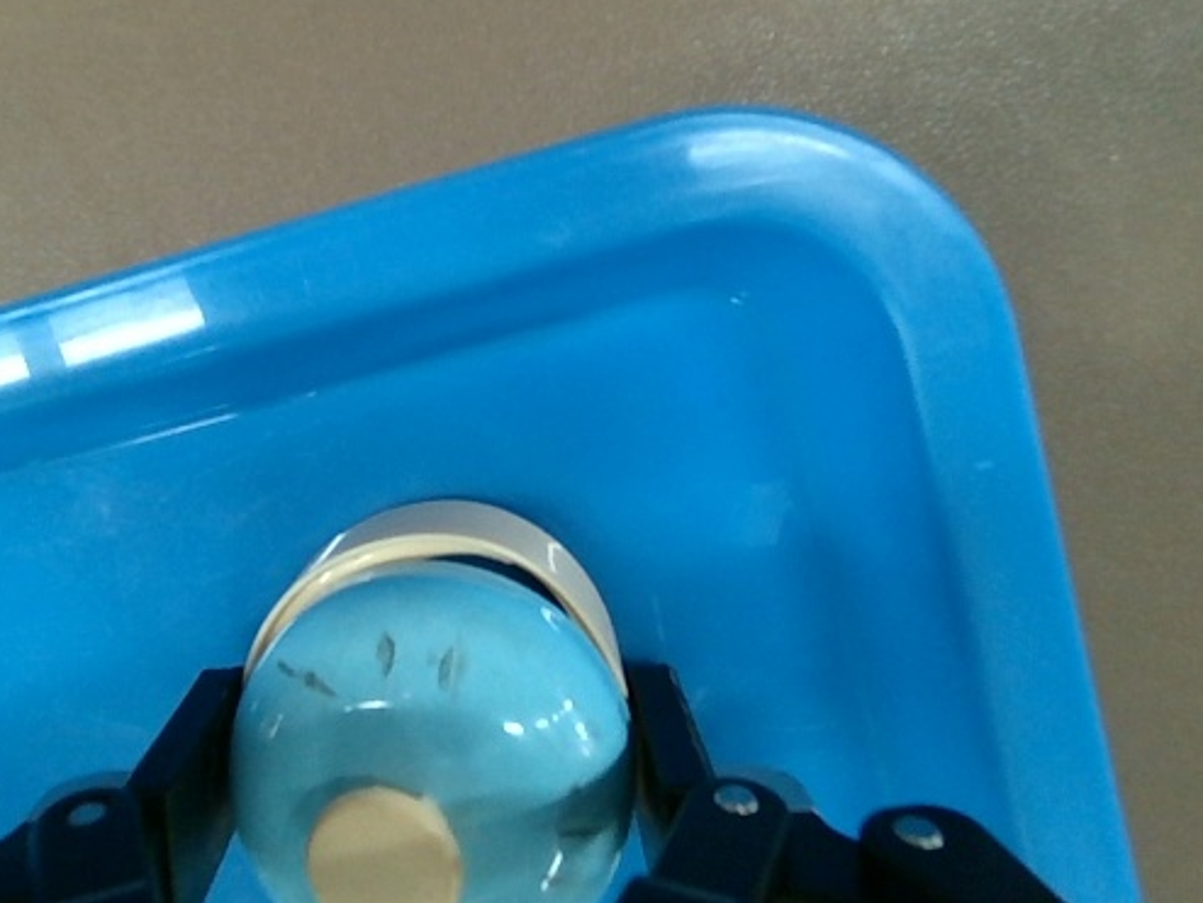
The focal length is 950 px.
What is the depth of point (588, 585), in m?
0.15
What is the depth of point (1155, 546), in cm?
14.8
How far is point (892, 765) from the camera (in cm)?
14.9
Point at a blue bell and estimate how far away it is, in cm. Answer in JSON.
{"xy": [432, 736], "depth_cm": 11.8}
